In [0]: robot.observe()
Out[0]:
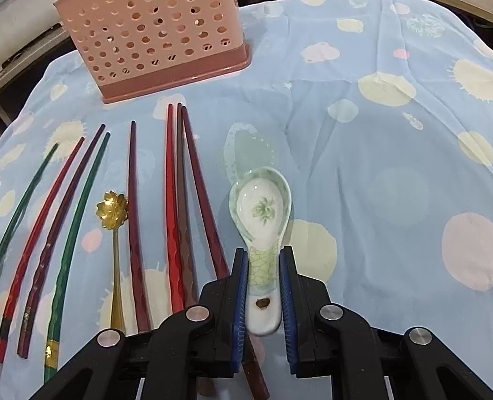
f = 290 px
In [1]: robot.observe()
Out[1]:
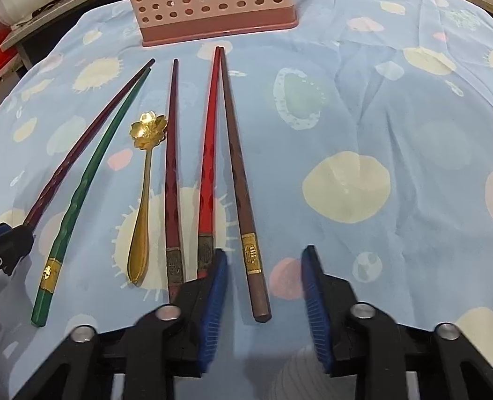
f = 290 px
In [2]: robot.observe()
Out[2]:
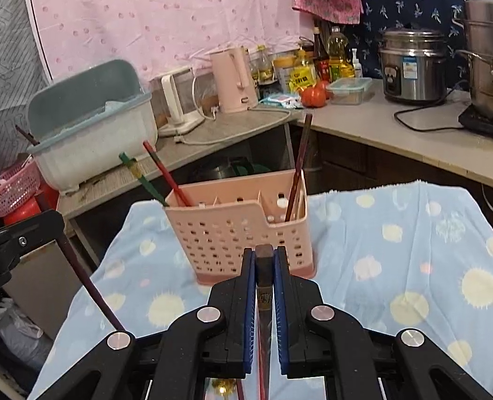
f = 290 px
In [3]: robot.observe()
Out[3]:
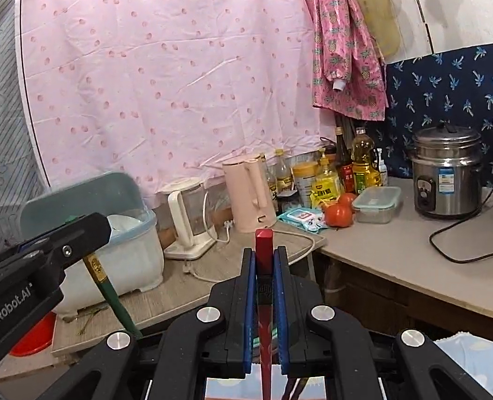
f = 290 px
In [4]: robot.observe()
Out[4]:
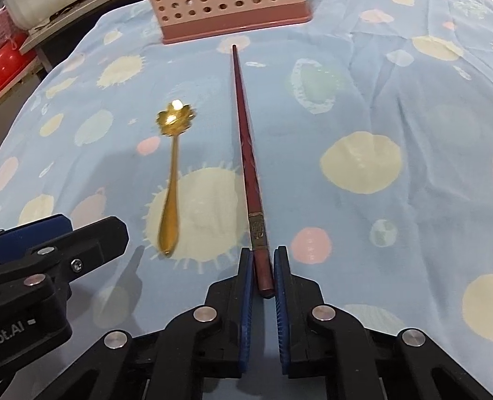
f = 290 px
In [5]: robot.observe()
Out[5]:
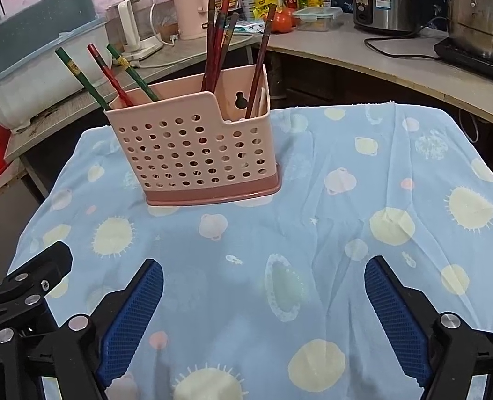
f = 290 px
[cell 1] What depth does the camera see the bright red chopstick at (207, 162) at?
16.6 centimetres.
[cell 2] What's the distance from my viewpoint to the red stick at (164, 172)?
40.8 centimetres.
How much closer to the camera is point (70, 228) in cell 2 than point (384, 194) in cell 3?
17.0 centimetres.
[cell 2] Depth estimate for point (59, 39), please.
74.4 centimetres.
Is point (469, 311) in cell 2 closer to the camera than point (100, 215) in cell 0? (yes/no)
No.
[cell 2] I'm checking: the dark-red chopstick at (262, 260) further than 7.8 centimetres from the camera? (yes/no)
Yes.
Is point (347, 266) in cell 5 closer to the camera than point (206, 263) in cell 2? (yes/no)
Yes.
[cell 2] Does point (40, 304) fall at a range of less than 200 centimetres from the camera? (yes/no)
Yes.
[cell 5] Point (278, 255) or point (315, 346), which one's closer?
Point (315, 346).
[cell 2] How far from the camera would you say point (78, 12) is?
73.1 centimetres.
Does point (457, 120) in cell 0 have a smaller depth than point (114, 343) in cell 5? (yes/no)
No.
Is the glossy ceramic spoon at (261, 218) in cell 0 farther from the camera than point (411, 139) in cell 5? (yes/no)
No.
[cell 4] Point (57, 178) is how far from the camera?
20.8 centimetres.
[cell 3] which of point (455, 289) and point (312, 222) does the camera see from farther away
Point (312, 222).
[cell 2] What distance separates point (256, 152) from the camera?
114.2 centimetres.
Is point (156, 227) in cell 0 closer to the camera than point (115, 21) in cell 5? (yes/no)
Yes.
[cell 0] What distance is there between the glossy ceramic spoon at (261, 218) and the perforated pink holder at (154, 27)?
21.6 centimetres.
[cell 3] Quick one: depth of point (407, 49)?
97.6 centimetres.
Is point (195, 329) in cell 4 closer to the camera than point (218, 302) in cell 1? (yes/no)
Yes.
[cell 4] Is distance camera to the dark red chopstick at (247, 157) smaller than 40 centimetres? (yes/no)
Yes.
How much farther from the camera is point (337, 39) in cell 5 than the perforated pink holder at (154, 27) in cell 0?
51.6 centimetres.
